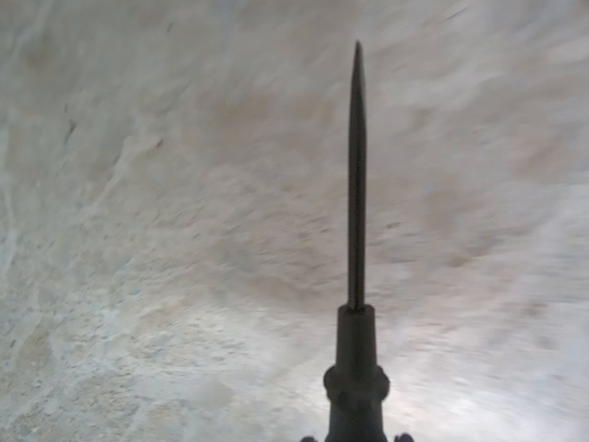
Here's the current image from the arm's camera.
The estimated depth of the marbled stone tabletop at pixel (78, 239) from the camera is 15.7 centimetres.
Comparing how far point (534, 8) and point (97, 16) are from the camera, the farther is point (97, 16).
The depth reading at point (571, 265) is 11.3 centimetres.
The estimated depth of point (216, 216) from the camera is 14.3 centimetres.
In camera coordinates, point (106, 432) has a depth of 16.5 centimetres.
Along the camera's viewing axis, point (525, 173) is 11.4 centimetres out.
